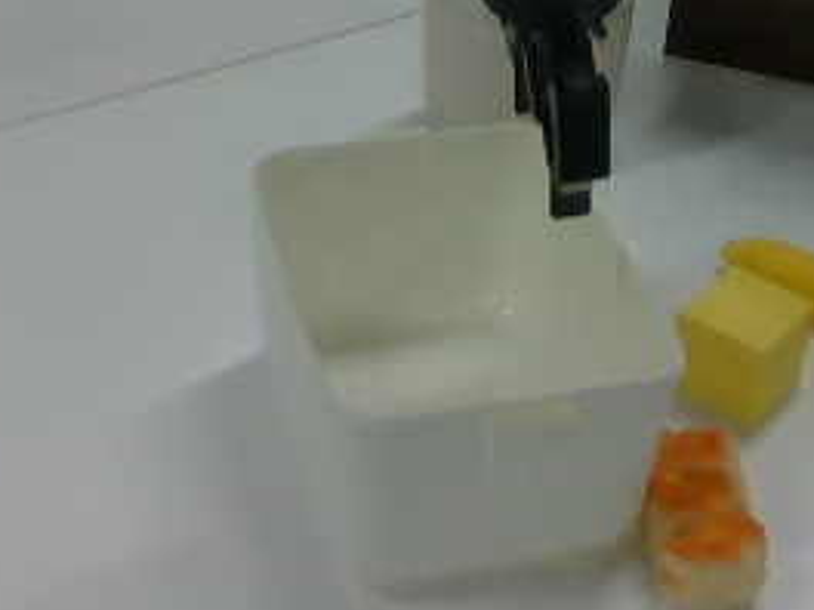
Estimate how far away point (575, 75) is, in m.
0.924
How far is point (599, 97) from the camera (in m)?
0.917
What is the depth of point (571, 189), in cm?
97.1
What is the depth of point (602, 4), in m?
0.926
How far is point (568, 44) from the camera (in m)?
0.931
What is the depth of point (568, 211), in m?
0.979
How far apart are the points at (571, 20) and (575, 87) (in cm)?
3.4
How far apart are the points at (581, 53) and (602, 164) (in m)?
0.056
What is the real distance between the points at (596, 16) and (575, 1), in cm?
1.9
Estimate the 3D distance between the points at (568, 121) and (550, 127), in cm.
3.6
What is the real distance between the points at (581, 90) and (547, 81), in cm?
3.8
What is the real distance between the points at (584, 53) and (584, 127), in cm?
3.9
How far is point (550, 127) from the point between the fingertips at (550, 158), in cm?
7.5
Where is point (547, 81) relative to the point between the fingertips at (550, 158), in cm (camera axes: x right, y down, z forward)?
-0.2, -4.0, -8.1
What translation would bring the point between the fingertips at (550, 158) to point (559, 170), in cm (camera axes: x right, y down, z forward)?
0.4, 0.5, -9.2
